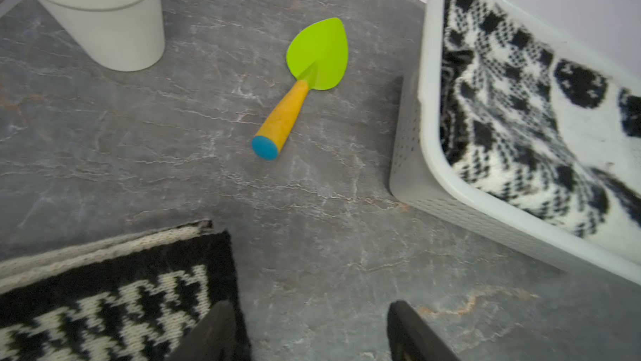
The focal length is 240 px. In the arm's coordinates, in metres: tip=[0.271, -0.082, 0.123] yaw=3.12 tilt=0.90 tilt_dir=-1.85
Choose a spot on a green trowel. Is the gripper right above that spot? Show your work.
Green trowel: pixel (313, 62)
Going straight down, the gripper lands at: (263, 299)
Gap right in the image ≈ 0.043 m
Gap up in the image ≈ 0.240 m
Image right, in the arm's axes = (cos(yaw), sin(yaw)) = (cos(3.12), sin(3.12)) = (-1.000, 0.022)
Image up, in the arm's axes = (-sin(yaw), cos(yaw)) = (-0.022, -1.000)
Move = gap right * image right + gap up * image up = 0.043 * (-1.000, 0.022) + 0.240 * (-0.022, -1.000) = (-0.048, -0.239) m
Goal = tip + move = (0.271, -0.082) + (-0.048, -0.239) = (0.223, -0.321) m
Length of the move = sqrt((-0.048)^2 + (-0.239)^2) = 0.244 m
Lined up (within 0.02 m)? 0.244 >= 0.02, so no
